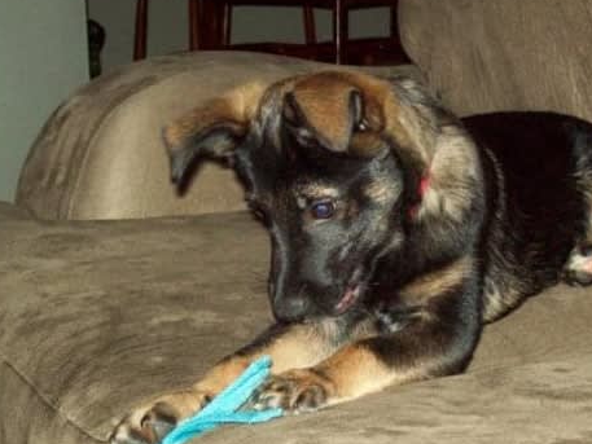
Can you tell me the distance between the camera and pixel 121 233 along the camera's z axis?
2480 mm

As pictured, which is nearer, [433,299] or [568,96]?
[433,299]

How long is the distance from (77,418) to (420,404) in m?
0.47

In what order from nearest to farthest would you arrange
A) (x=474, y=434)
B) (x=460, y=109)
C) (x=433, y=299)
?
(x=474, y=434), (x=433, y=299), (x=460, y=109)

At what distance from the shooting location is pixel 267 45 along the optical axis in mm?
5603

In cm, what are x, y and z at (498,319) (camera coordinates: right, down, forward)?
(33, 16, 223)

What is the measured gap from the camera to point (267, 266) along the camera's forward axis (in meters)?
2.35

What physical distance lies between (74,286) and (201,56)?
0.78 meters

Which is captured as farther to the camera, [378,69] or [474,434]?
[378,69]

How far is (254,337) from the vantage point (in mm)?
2059

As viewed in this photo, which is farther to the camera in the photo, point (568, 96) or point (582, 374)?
point (568, 96)

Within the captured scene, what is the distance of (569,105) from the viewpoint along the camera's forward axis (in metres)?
2.71

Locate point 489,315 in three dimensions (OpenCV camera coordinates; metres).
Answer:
(0.32, 0.15, 2.26)

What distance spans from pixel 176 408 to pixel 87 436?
0.12 metres

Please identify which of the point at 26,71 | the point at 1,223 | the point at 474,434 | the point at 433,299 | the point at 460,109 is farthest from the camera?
the point at 26,71

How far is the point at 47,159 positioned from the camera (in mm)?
2782

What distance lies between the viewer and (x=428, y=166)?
221cm

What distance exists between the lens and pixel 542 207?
8.48 feet

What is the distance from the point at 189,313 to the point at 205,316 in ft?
0.08

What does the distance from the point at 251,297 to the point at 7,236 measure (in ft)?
1.68

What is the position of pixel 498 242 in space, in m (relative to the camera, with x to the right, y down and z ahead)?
(0.36, 0.04, 2.41)

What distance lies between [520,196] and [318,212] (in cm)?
62

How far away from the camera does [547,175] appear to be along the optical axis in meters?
2.59
